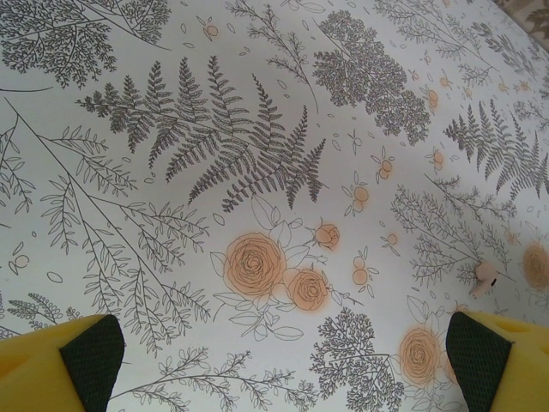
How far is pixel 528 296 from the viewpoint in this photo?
0.311 meters

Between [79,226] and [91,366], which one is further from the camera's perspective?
[79,226]

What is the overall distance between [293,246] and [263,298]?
3.9cm

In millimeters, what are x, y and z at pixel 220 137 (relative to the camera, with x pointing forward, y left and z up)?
(216, 37, 44)

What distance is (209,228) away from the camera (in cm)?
20.3

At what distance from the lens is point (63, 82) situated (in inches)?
7.26

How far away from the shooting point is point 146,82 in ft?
0.666

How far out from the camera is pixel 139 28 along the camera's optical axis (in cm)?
20.7

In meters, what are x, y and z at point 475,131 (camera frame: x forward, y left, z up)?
(0.322, -0.193, 0.073)

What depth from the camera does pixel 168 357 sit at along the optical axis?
0.182 metres

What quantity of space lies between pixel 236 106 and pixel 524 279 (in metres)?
0.308

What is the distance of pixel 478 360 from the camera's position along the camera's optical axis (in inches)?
3.22

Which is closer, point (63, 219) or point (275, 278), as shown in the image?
point (63, 219)

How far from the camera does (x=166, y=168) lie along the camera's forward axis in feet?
0.653

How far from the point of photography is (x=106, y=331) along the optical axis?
0.089m

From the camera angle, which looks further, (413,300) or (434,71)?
(434,71)

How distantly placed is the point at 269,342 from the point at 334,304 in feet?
0.170

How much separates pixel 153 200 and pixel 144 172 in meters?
0.017

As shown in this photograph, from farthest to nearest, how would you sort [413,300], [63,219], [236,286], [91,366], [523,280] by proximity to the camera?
1. [523,280]
2. [413,300]
3. [236,286]
4. [63,219]
5. [91,366]

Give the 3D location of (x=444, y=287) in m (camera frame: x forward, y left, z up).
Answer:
(0.271, -0.136, -0.066)

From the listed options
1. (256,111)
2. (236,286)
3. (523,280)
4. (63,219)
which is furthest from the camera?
(523,280)

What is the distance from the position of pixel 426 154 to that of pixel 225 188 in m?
0.184

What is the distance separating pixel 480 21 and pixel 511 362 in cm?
41.0
